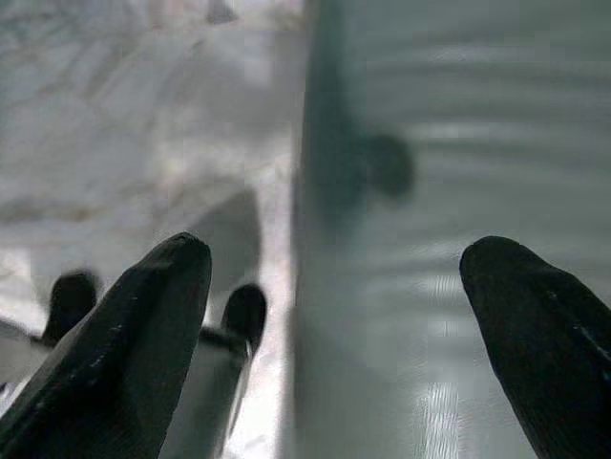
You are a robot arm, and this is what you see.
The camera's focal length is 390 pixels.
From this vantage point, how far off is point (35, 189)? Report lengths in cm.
64.5
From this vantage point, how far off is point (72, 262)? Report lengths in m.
0.639
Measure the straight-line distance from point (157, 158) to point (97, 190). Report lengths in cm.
11.1
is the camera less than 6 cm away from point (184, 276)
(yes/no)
no
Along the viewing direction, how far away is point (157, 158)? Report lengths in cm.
65.6
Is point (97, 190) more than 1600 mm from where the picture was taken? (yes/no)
no
